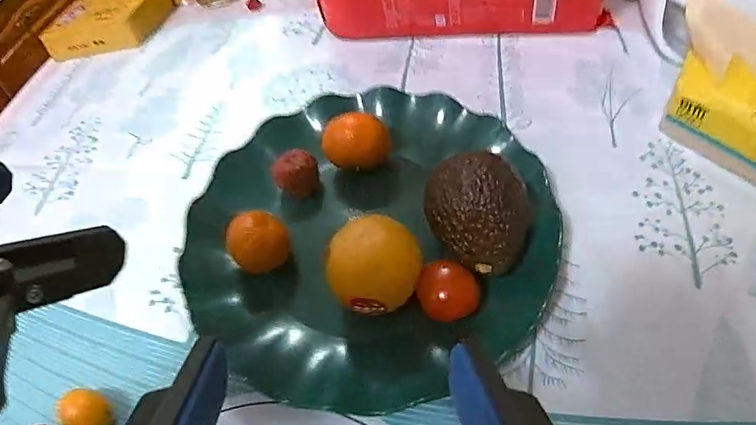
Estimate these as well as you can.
the avocado at x=477, y=204 distance from lens: 24.6 centimeters
the avocado at x=477, y=204 / the dark green wavy plate at x=289, y=339 distance: 13.1 centimeters
object width the avocado at x=477, y=204: 6.7 centimeters
